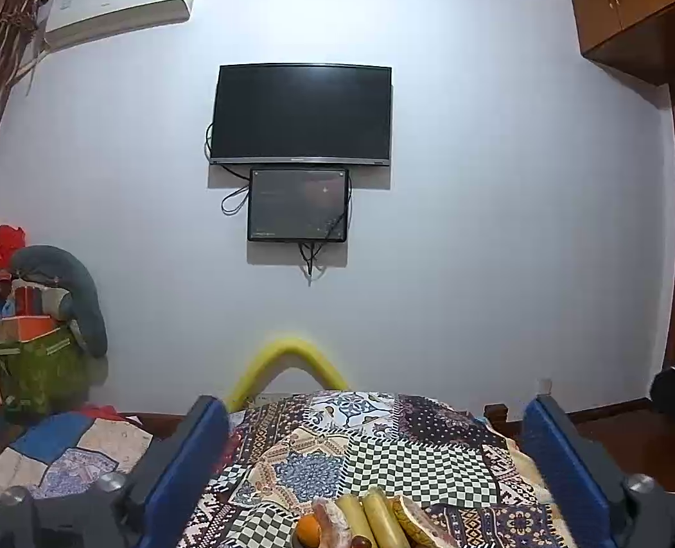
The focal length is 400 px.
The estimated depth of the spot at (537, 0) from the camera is 153 cm.
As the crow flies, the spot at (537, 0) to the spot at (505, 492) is 223 cm.
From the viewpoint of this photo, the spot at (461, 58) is 155 cm away.
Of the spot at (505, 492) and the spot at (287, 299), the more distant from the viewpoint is the spot at (287, 299).
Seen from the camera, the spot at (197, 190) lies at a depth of 155 cm.
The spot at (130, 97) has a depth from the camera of 149 cm.
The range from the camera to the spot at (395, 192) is 160 cm.
